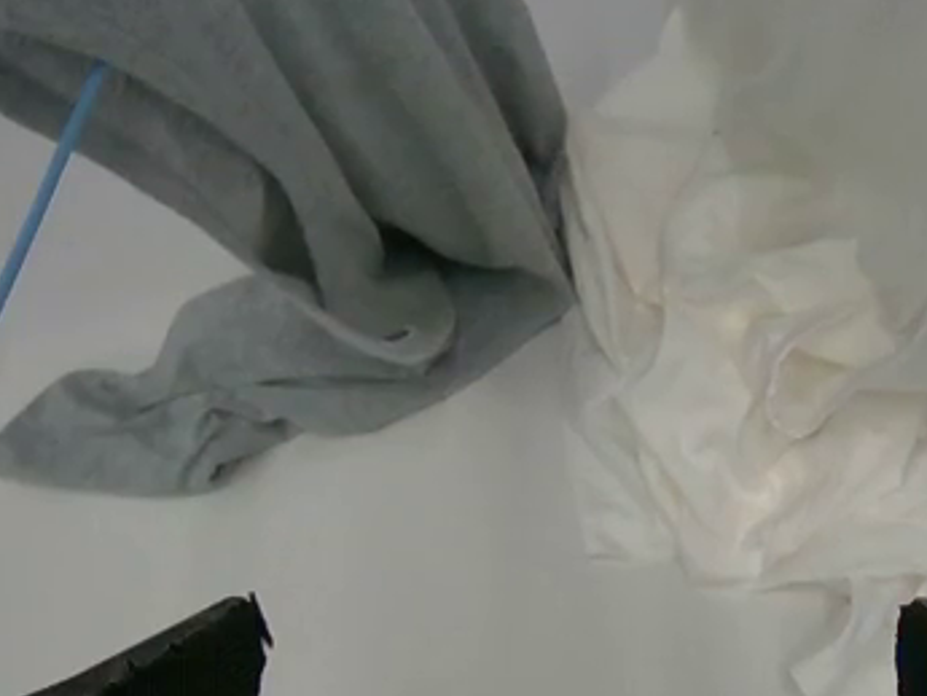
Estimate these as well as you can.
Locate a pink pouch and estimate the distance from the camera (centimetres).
I'd need a view that shows the pink pouch, and this one doesn't.
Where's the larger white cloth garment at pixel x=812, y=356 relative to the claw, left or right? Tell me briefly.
Right, no doubt.
